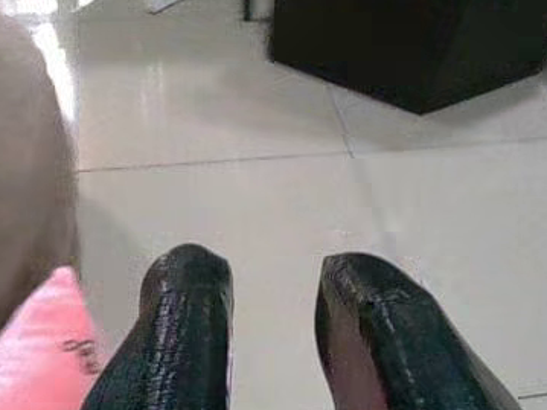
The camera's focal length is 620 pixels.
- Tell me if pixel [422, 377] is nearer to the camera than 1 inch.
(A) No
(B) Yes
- (A)
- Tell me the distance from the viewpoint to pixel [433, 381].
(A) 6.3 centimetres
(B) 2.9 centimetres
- (A)
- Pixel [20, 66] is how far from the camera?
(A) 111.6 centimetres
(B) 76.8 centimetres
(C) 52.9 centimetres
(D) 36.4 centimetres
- (B)
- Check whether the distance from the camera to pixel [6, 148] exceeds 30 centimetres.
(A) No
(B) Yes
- (B)
